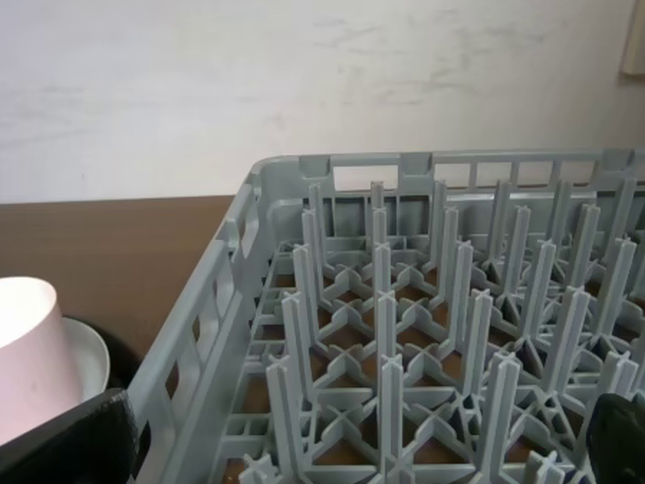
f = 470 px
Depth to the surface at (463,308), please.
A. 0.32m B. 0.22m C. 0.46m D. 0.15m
A.
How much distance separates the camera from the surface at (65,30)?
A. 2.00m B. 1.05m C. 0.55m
C.
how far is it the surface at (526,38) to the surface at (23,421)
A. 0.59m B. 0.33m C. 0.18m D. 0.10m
A.
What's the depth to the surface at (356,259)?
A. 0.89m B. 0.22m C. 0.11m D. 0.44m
D.
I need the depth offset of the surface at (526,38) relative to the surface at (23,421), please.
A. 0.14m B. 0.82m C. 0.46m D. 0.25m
D.
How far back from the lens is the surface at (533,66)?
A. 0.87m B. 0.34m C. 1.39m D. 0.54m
D.
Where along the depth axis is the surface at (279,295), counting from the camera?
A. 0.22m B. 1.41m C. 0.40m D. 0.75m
C.
